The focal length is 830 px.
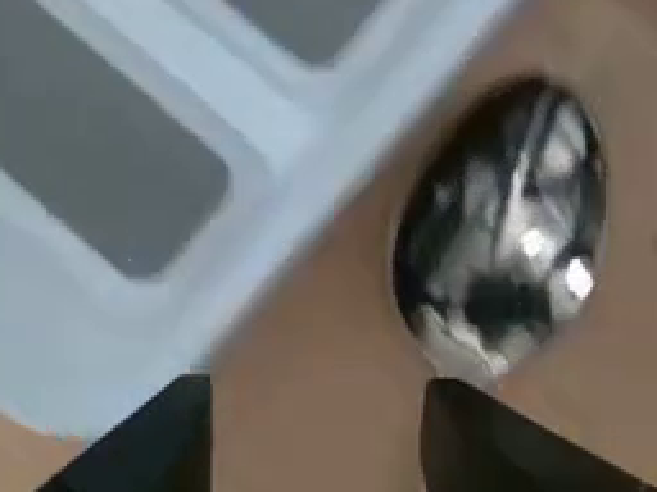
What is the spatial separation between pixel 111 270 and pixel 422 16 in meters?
0.081

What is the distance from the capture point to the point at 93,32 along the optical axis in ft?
0.554

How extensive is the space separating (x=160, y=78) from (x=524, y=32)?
0.240ft

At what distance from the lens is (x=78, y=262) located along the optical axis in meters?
0.173

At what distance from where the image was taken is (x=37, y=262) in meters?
0.171

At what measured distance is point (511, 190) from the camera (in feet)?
0.553

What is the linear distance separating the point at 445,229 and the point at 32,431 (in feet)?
0.331

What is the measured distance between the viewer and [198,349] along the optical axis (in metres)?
0.172

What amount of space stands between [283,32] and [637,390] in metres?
0.102

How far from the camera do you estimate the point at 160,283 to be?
17.2 cm

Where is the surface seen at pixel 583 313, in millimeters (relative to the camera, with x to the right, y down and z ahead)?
(51, 14, 173)

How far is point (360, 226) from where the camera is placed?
17.4 centimetres

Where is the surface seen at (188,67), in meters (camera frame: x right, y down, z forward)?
(-0.029, -0.036, 0.169)

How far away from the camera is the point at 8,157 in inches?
6.78

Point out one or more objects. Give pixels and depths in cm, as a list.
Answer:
- spoon (504, 231): 16.9 cm
